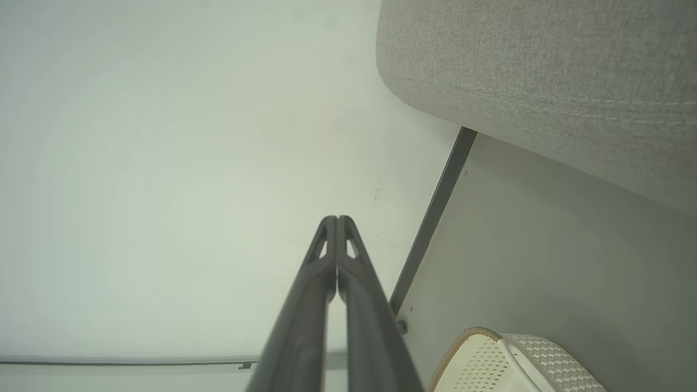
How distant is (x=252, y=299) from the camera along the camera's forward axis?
76.2cm

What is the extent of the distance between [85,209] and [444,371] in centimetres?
78.4

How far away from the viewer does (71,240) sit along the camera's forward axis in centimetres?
54.6

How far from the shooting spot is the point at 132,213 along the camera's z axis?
0.557 m

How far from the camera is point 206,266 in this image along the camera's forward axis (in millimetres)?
674

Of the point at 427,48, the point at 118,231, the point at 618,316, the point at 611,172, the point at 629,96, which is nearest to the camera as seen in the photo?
the point at 629,96

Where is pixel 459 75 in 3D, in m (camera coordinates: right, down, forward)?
(0.097, -0.122, 0.227)

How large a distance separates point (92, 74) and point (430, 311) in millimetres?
907

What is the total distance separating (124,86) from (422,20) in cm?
49.6

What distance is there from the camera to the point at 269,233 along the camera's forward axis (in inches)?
26.09

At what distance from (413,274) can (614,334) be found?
0.519 metres

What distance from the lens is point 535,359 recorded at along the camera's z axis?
362mm

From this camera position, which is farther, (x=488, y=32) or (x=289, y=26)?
(x=289, y=26)

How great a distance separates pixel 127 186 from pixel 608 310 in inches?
34.19

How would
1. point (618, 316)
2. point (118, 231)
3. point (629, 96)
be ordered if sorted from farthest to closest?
point (118, 231), point (618, 316), point (629, 96)

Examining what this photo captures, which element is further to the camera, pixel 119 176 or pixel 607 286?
pixel 119 176

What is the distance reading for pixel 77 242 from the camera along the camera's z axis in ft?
1.813

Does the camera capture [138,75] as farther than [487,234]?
No

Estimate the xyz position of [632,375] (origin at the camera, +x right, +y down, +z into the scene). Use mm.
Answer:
(387, 219, 327)

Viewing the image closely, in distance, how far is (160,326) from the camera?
742 mm

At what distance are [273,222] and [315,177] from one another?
0.155 metres

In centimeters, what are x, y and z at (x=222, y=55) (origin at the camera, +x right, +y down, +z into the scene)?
(-22.0, -28.1, 45.4)

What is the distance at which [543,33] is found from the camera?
14.5 centimetres
